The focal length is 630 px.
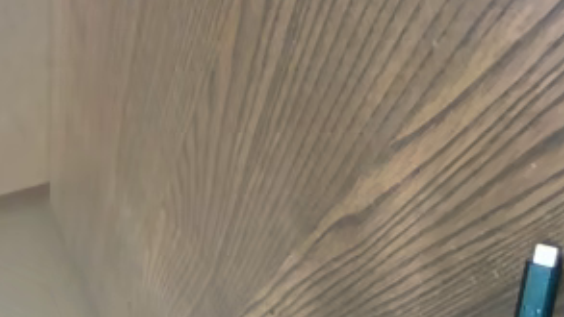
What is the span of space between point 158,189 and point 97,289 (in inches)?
16.17

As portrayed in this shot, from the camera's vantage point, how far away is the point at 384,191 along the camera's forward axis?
0.276m

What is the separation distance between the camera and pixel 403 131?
25.5 centimetres

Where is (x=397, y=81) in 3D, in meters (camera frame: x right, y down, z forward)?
(0.046, -0.030, 0.251)

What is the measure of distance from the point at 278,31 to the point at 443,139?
0.368 ft

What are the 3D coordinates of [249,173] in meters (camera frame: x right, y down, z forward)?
(-0.019, 0.010, 0.380)

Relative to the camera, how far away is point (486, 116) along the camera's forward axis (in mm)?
218

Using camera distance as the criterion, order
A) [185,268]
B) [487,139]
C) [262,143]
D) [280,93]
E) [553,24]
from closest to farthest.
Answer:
1. [553,24]
2. [487,139]
3. [280,93]
4. [262,143]
5. [185,268]

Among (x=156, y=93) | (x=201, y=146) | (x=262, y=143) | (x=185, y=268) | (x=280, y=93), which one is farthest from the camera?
(x=185, y=268)

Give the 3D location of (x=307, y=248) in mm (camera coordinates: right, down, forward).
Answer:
(14, 51, 345)

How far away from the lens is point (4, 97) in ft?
2.405

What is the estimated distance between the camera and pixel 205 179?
439 mm

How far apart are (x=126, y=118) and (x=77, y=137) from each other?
189mm

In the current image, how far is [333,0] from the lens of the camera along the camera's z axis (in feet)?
0.890

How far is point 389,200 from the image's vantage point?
27.4cm

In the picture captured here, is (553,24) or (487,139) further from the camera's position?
(487,139)

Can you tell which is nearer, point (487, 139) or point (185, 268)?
point (487, 139)

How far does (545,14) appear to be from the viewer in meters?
0.190

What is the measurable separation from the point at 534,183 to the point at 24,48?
1.985ft

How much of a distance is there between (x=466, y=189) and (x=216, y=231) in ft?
0.812

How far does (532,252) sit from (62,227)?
2.835 ft

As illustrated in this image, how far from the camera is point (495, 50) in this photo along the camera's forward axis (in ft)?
0.684
